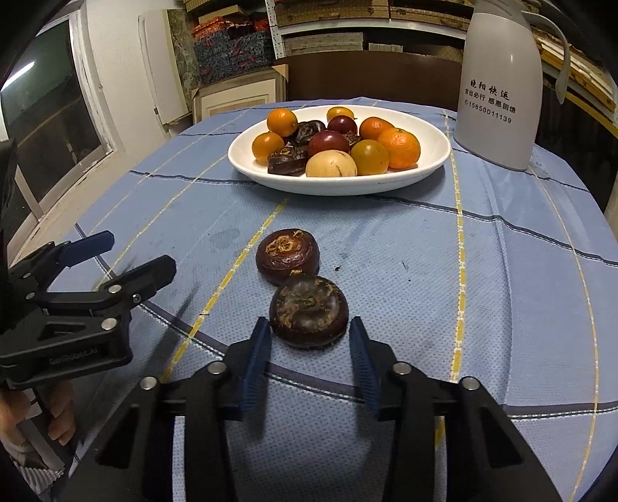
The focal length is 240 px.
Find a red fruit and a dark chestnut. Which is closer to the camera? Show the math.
Red fruit: at (342, 124), depth ≈ 24.5 cm
Dark chestnut: at (308, 312), depth ≈ 11.5 cm
Compare the depths: 11.5 < 24.5
Answer: dark chestnut
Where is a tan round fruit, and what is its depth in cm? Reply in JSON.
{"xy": [329, 163], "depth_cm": 17.5}
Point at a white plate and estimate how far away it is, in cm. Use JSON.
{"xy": [434, 143], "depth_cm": 22.3}
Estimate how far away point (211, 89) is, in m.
1.01
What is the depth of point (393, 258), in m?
0.16
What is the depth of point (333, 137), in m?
0.20
